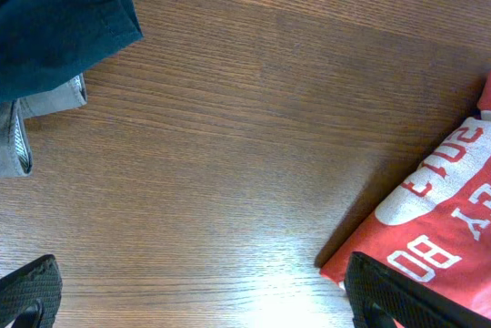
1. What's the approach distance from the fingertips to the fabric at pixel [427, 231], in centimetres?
About 14.2 centimetres.
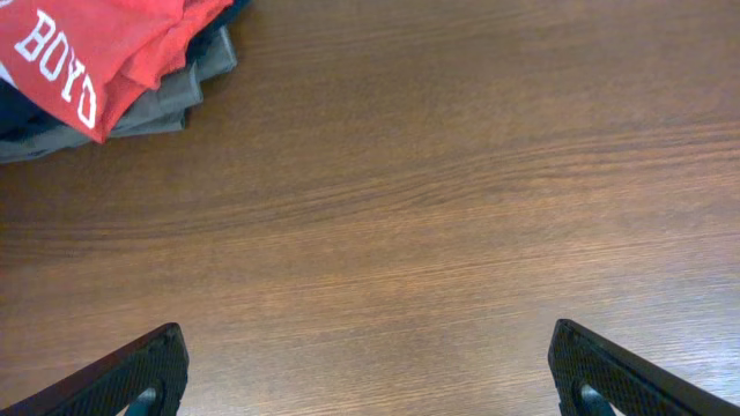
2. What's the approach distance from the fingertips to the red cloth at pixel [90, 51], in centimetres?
About 27.6 centimetres.
